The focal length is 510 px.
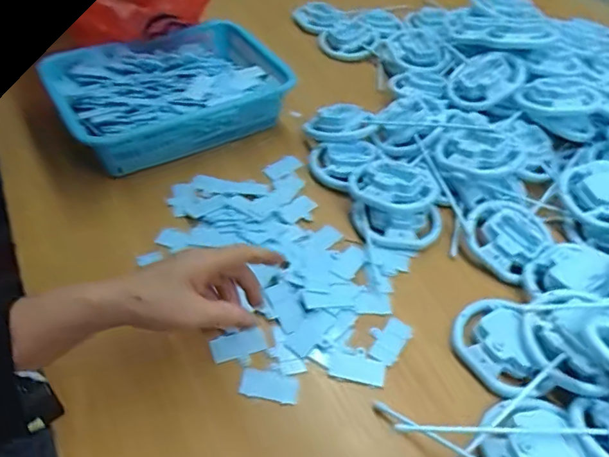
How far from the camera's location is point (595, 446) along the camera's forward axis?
0.400 meters

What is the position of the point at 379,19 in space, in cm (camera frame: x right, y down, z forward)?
(13.7, -38.4, 93.0)

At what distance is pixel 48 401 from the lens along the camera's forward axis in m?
0.388

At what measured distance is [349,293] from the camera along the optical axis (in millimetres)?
533

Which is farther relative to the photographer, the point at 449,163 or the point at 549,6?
the point at 549,6

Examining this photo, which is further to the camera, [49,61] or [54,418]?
[49,61]

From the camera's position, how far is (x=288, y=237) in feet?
1.890

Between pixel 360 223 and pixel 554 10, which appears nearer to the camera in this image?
pixel 360 223

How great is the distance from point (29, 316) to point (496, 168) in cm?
51.6

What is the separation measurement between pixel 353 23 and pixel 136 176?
51.0cm

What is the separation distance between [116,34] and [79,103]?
0.368 ft

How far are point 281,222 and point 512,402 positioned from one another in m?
0.304

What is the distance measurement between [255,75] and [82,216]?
11.99 inches

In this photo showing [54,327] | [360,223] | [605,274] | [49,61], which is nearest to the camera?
[54,327]

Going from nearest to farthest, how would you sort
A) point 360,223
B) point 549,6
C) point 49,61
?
point 360,223 → point 49,61 → point 549,6

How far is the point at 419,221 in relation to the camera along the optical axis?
59.2 cm

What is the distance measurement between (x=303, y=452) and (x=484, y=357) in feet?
0.629

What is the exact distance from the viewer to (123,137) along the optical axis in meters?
0.594

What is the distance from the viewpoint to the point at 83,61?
680 millimetres

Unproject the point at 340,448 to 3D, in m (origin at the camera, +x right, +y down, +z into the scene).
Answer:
(0.031, 0.190, 0.437)

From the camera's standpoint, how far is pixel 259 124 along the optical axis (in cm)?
69.0

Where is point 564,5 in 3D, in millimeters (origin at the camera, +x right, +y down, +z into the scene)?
(615, -528, 1199)

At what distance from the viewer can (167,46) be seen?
0.702 m
